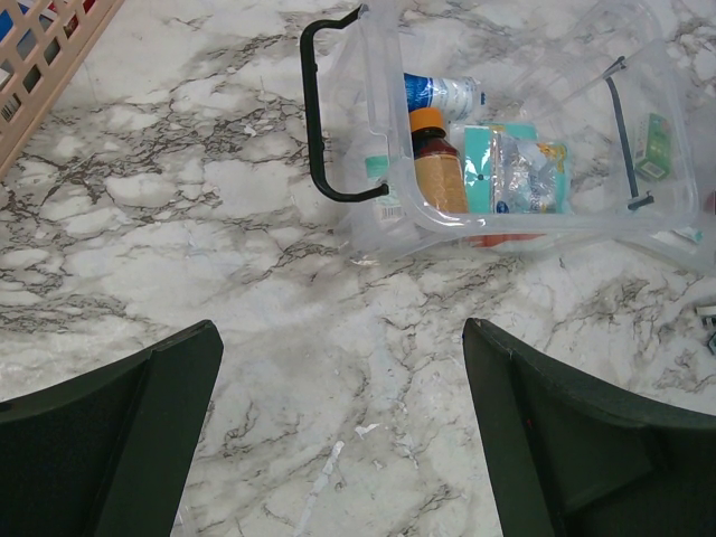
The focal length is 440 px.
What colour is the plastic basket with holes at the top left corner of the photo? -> The basket is a pinkish beige.
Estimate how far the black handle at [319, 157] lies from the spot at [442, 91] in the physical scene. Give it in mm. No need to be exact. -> Approx. 149 millimeters.
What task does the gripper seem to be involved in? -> It seems to be putting small packaged items into a clear plastic box or taking them out of it.
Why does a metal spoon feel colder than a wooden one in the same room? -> Metal conducts heat away from your hand faster than wood does.
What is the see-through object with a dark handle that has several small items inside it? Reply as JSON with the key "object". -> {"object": "plastic storage box"}
